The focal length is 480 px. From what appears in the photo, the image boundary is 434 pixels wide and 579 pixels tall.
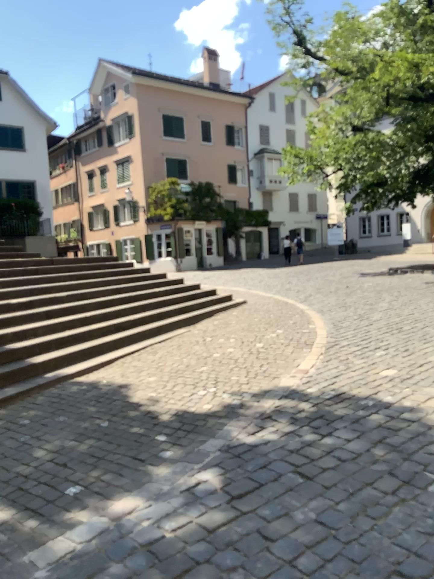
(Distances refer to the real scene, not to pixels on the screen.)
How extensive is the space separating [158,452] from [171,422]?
527mm

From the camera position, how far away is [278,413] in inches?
161

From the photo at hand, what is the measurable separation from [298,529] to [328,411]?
171cm

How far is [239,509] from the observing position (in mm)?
2670

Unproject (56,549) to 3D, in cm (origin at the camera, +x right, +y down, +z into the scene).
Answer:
(-82, 132, 242)

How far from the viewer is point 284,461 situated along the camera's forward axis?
3.22 meters

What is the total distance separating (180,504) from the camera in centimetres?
277

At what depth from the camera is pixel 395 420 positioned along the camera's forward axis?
3.78 metres

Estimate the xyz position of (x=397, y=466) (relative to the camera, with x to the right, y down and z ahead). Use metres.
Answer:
(1.14, 1.13, 3.04)

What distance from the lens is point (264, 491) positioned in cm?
285

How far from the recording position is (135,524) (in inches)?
103

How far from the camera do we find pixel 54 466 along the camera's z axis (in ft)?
11.0

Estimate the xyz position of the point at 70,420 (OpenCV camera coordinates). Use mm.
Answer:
(-1273, 1144, 4121)

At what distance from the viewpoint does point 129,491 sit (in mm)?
2969
